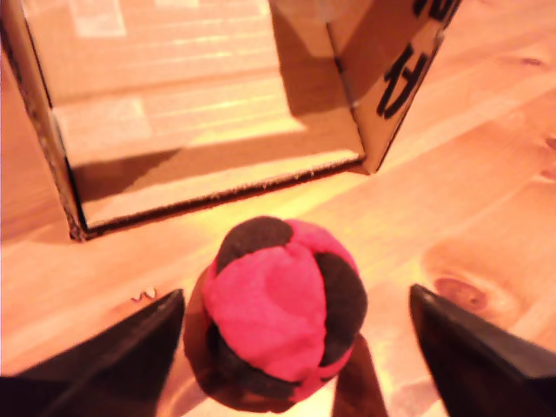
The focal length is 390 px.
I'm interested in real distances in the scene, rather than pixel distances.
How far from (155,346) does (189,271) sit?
5.6cm

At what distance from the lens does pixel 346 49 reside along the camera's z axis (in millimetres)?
199

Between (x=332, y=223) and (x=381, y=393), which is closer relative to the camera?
(x=381, y=393)

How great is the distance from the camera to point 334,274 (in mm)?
116

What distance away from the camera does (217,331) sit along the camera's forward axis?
0.115 meters

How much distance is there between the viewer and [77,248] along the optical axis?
6.22 inches

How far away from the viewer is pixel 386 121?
189 mm

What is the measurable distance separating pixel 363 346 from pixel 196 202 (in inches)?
3.66

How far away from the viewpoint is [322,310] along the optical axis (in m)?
0.111

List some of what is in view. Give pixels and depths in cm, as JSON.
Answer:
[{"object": "footbag", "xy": [282, 314], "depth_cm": 10.8}, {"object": "wooden table", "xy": [486, 218], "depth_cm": 20.4}]

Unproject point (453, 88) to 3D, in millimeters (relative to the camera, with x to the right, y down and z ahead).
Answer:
(121, -87, 276)

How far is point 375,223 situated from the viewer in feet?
0.625

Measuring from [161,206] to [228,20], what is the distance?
93 mm

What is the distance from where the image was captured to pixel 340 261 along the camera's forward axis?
119 mm

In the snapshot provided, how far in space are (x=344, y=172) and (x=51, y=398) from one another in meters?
0.167

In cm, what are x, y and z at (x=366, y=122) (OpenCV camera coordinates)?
(4.4, -4.6, 20.1)

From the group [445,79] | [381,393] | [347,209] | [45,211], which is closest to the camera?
[381,393]
